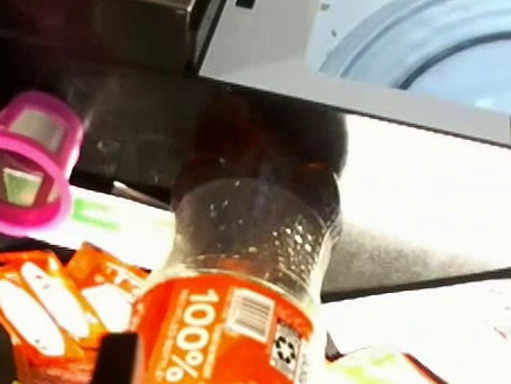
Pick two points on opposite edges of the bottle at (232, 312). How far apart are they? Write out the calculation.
Physical span: about 6.2 cm
Edge pixels: (139, 298), (318, 326)
Apparent span = sqrt((318 - 139)^2 + (326 - 298)^2) = 181 px
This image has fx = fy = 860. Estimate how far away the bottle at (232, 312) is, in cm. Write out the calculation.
Distance from the camera = focal length * physical span / apparent span = 860 * 6.2 / 181 = 29.5 cm
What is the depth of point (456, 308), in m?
0.400
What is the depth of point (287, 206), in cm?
31.9
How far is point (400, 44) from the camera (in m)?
0.562
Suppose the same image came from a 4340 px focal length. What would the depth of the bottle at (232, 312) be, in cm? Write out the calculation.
Distance from the camera = focal length * physical span / apparent span = 4340 * 6.2 / 181 = 148.7 cm
